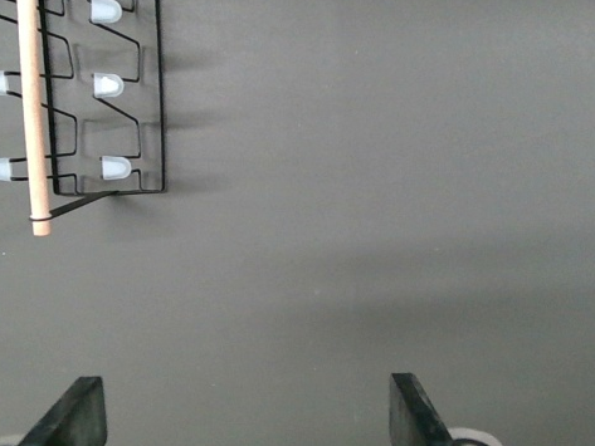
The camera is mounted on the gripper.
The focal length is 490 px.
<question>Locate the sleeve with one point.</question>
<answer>sleeve not found</answer>
<question>Where along the depth axis is the holder, counting from the camera?</question>
<answer>about 554 mm</answer>
<question>Please determine how far apart pixel column 110, row 352 and pixel column 283, row 184 are.</question>
<answer>about 310 mm</answer>
